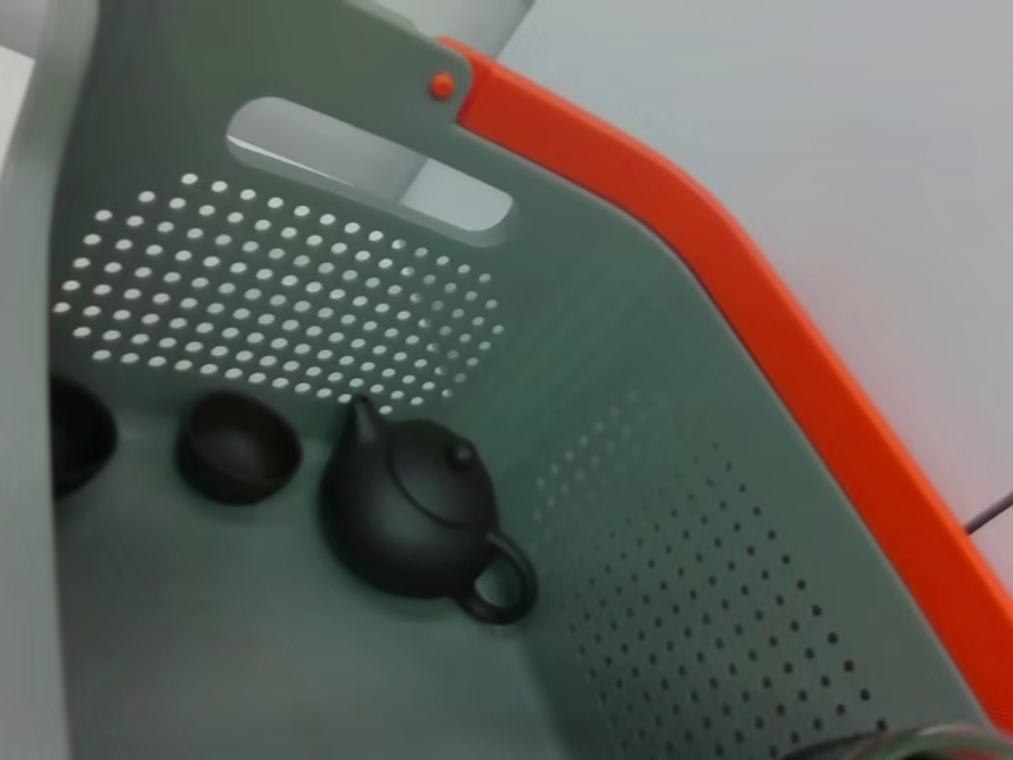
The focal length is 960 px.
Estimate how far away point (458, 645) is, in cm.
38.9
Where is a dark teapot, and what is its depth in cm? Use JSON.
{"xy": [415, 520], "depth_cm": 36.3}
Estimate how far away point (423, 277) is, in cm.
36.0
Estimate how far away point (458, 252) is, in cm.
35.9
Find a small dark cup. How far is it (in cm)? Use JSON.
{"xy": [239, 448], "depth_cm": 36.5}
